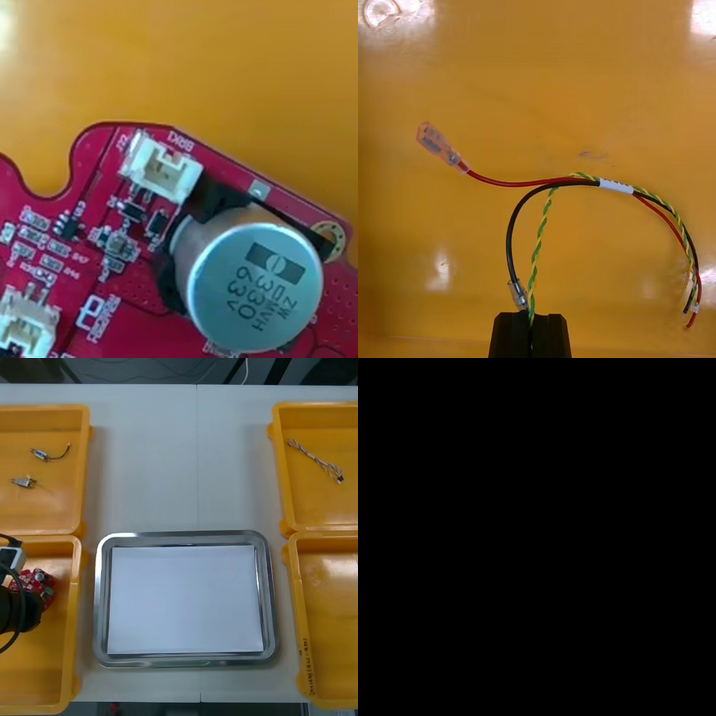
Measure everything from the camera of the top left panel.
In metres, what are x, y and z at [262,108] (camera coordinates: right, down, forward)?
(0.014, -0.011, 0.114)

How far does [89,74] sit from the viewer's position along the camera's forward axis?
0.110m

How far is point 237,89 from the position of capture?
114 mm

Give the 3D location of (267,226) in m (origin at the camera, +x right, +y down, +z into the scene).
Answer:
(0.011, 0.006, 0.081)

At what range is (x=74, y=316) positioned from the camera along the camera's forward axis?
0.095 metres

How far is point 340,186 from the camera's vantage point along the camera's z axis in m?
0.117

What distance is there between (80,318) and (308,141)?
1.97 inches

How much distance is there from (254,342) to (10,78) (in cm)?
5.9

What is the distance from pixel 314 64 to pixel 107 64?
0.113ft

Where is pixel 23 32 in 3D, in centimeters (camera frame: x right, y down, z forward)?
(-2.5, -2.4, 10.8)

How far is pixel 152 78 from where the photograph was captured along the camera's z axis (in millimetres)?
112

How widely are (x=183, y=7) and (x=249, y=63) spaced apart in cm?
1.4

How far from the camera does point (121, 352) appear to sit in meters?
0.096

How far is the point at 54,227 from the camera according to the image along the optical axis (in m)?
0.093

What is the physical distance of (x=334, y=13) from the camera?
0.376ft

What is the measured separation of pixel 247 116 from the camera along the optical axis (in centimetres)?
11.4

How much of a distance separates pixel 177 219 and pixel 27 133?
3.3cm
